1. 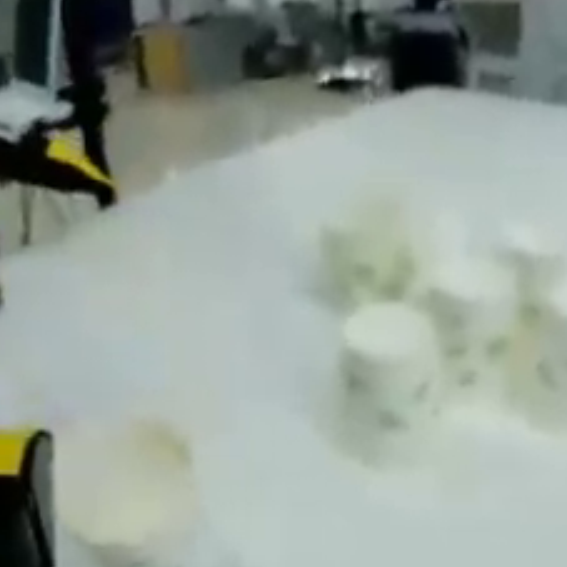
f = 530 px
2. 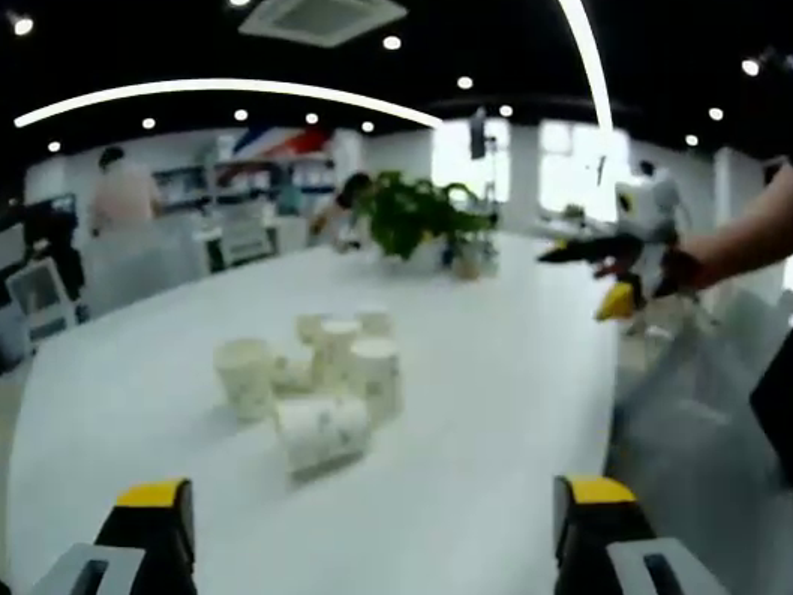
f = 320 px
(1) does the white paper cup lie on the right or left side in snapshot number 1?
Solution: Right.
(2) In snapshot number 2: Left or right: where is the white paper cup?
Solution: Left.
